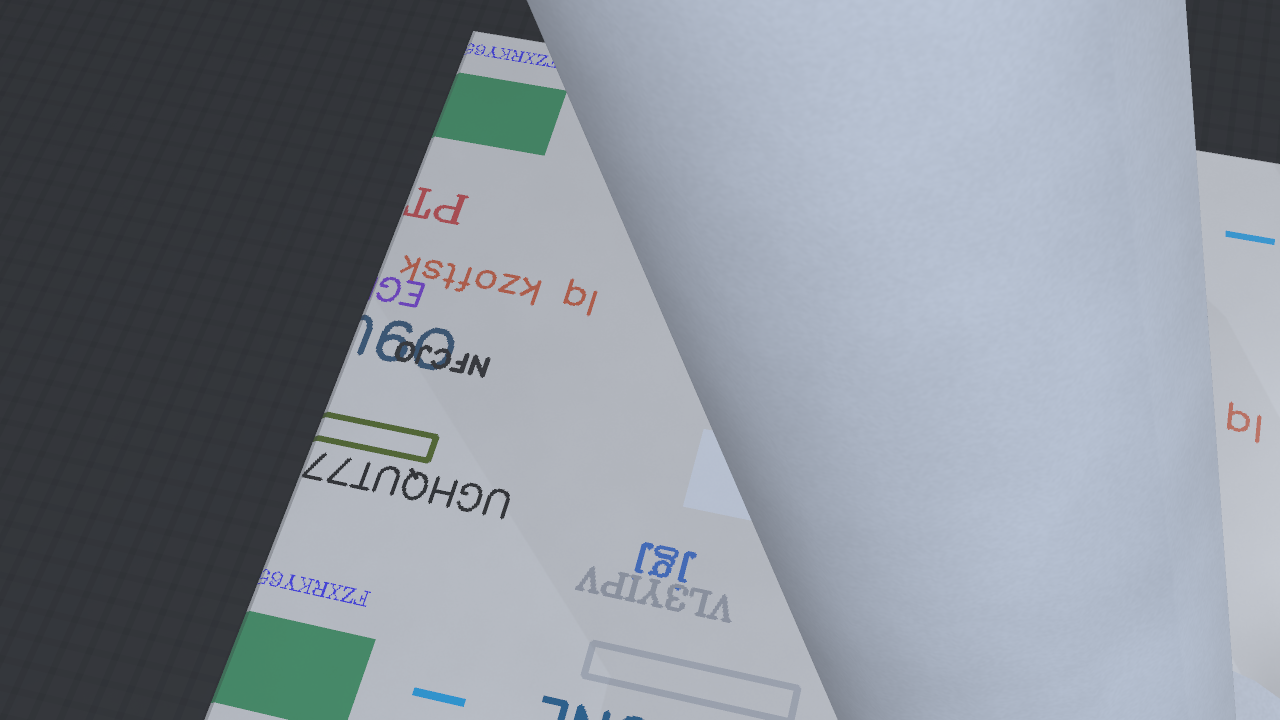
[request] Find which of the spot at x=384, y=405 and the spot at x=659, y=175 lies farther from the camera.
A. the spot at x=659, y=175
B. the spot at x=384, y=405
[reply] B.
[request] In this image, which is closer: the spot at x=539, y=56 or the spot at x=775, y=37?
A. the spot at x=539, y=56
B. the spot at x=775, y=37
[reply] B.
[request] What's the straight distance from the spot at x=659, y=175 over to the spot at x=772, y=443?
A. 0.012 m
B. 0.049 m
C. 0.024 m
[reply] B.
[request] The spot at x=112, y=118 further away than the spot at x=772, y=443?
A. No
B. Yes
[reply] B.
[request] What's the straight distance from the spot at x=421, y=332 over to the spot at x=384, y=405?
A. 0.054 m
B. 0.081 m
C. 0.037 m
D. 0.025 m
[reply] C.
[request] I want to know how far the spot at x=421, y=332 is from the camera.
A. 3.390 m
B. 7.210 m
C. 0.750 m
D. 1.594 m
[reply] C.
